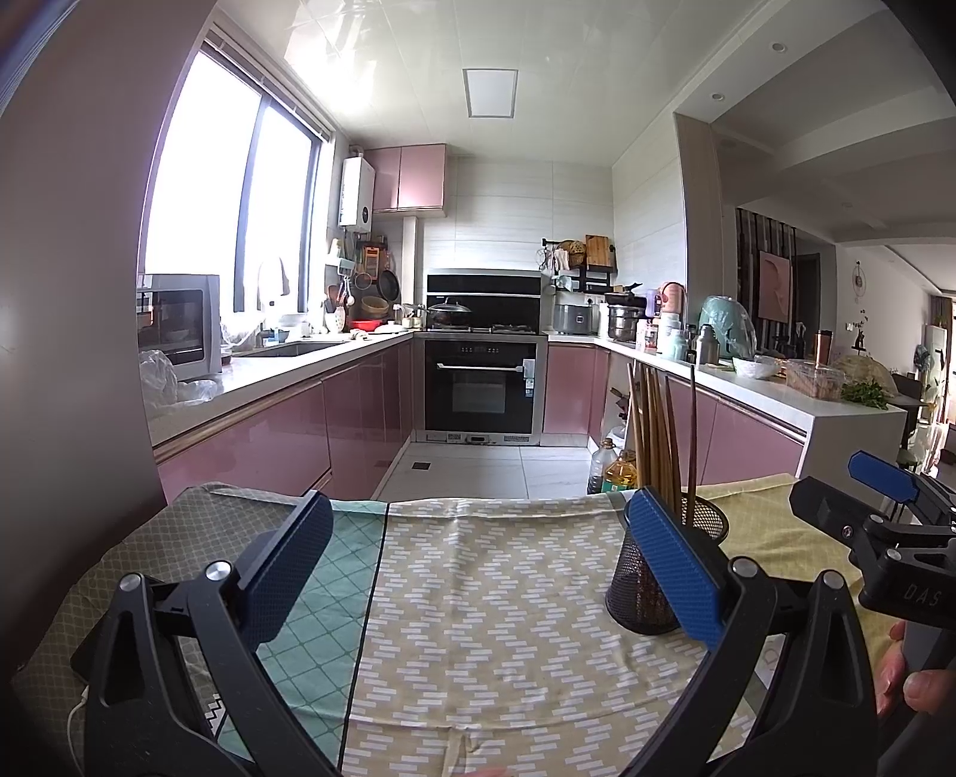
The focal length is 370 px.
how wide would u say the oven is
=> Approx. 0.80m
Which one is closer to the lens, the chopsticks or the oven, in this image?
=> The chopsticks
